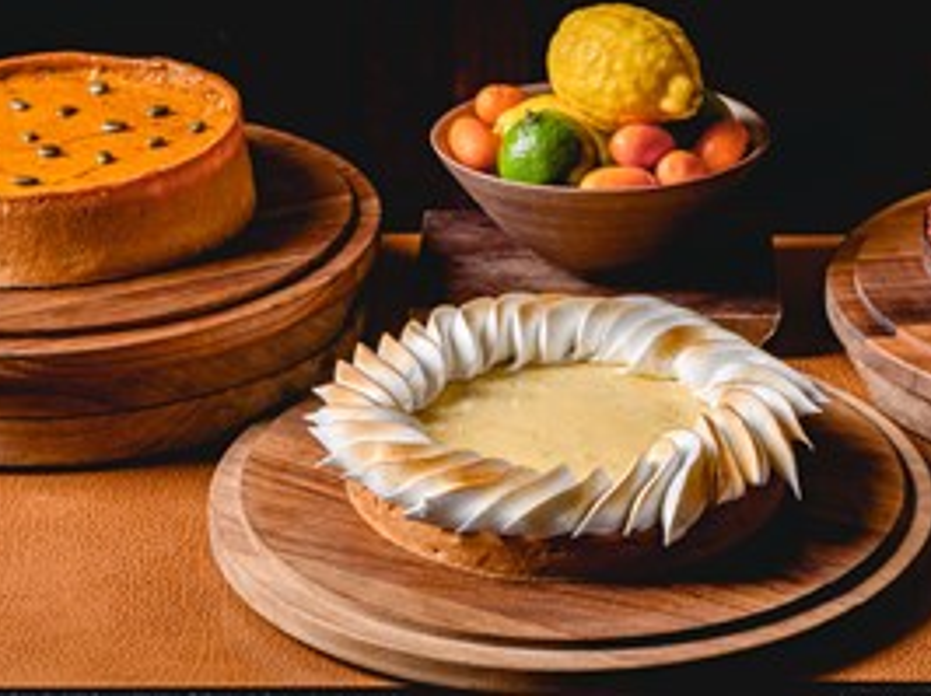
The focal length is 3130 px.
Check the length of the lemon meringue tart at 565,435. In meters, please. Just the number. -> 0.25
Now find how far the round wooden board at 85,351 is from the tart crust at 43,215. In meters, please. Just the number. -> 0.09
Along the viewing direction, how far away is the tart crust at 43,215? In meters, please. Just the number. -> 1.69
